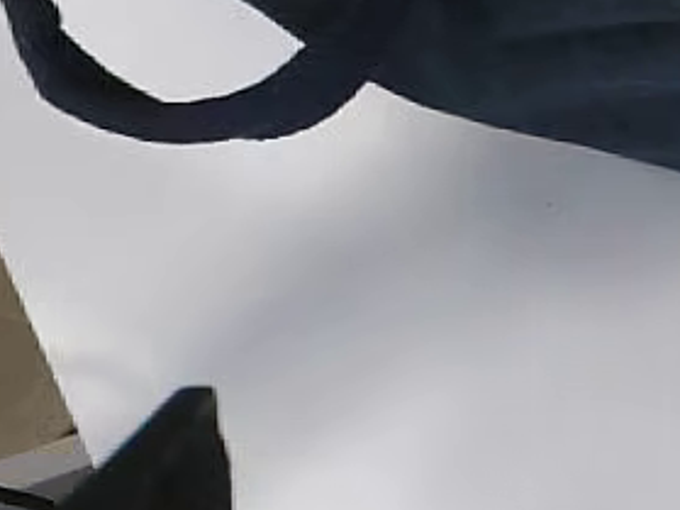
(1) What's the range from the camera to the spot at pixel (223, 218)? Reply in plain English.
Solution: 16.4 in.
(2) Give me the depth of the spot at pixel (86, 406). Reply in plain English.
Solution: 16.9 in or so.
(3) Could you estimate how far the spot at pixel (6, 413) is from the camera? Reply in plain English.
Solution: Approximately 52.5 in.
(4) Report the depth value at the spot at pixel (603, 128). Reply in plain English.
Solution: It's 11.1 in away.
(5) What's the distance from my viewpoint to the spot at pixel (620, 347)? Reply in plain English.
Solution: 13.6 in.
